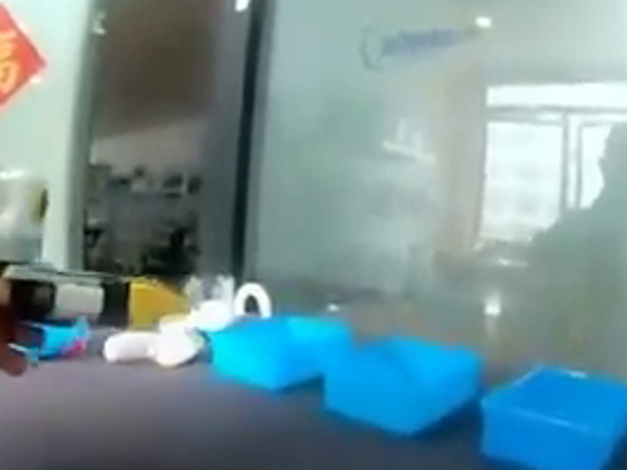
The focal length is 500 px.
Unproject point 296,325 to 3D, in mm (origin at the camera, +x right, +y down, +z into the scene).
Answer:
(-24, 131, 724)

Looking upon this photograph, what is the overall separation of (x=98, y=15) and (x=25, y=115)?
49.1cm

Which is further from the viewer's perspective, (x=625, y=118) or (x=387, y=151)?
(x=387, y=151)

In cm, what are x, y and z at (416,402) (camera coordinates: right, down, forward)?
(9.6, 15.5, 44.6)

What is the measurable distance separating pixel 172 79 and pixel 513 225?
1.118 meters

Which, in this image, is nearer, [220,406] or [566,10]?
[220,406]

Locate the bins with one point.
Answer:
(406,380)

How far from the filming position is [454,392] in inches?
19.90

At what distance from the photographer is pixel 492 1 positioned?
735 millimetres

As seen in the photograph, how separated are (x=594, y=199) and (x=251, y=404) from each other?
0.540 metres

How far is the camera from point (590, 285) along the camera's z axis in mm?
650

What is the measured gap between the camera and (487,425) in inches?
15.75

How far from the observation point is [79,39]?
5.584ft

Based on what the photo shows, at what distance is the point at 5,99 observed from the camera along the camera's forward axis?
154.3 centimetres

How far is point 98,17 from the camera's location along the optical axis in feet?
5.716

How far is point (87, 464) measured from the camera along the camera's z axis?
1.130ft

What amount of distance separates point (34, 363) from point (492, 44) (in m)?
0.821
